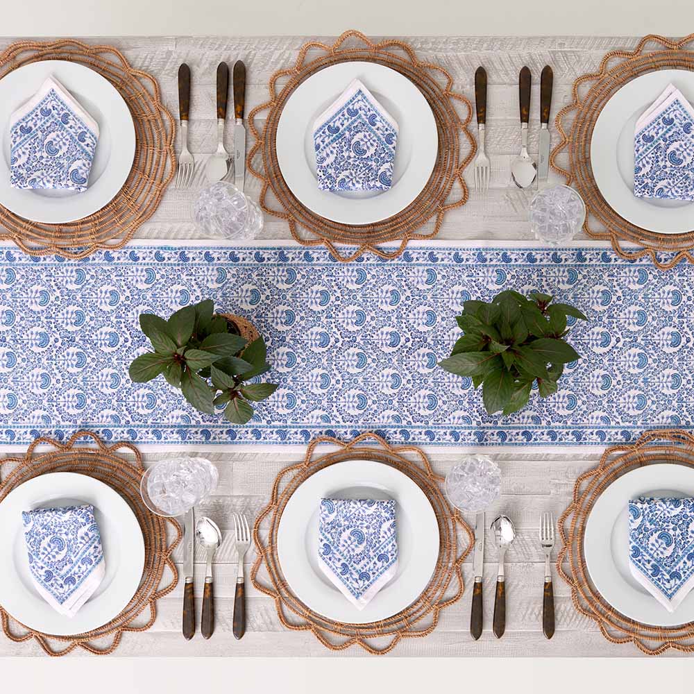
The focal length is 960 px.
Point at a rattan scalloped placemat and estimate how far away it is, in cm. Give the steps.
Position in the image: (434, 190)
Endpoints: (252, 173), (467, 130)
Size in the image = sqrt((467 - 252)^2 + (173 - 130)^2) = 219 px
Real size: about 37.9 cm
Distance = focal length * real size / size in the image = 960 * 37.9 / 219 = 166.1 cm
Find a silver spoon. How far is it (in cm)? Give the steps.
Position in the image: (523, 159)
Endpoints: (523, 187), (525, 67)
Size in the image = sqrt((525 - 523)^2 + (187 - 67)^2) = 120 px
Real size: about 20.5 cm
Distance = focal length * real size / size in the image = 960 * 20.5 / 120 = 164.0 cm
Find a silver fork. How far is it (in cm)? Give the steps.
Position in the image: (239, 577)
Endpoints: (239, 637), (242, 513)
Size in the image = sqrt((242 - 239)^2 + (637 - 513)^2) = 124 px
Real size: about 21.2 cm
Distance = focal length * real size / size in the image = 960 * 21.2 / 124 = 164.1 cm
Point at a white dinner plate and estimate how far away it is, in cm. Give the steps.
Position in the image: (406, 529)
Endpoints: (278, 554), (438, 525)
Size in the image = sqrt((438 - 278)^2 + (554 - 525)^2) = 163 px
Real size: about 27.5 cm
Distance = focal length * real size / size in the image = 960 * 27.5 / 163 = 162.0 cm
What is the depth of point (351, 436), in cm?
166.5
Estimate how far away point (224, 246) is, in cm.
166.2
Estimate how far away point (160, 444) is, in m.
1.660
